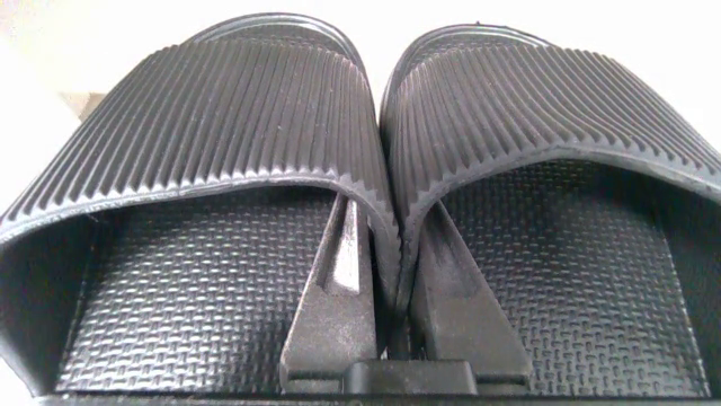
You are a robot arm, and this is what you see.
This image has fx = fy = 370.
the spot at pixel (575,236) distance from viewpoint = 11.4 centimeters
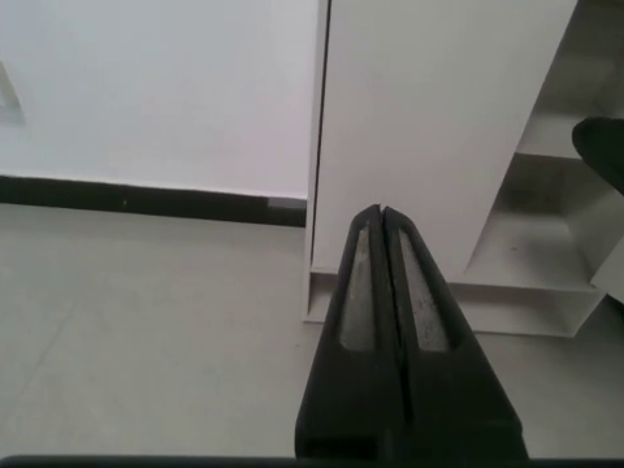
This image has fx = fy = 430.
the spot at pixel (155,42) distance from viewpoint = 76.4 centimeters
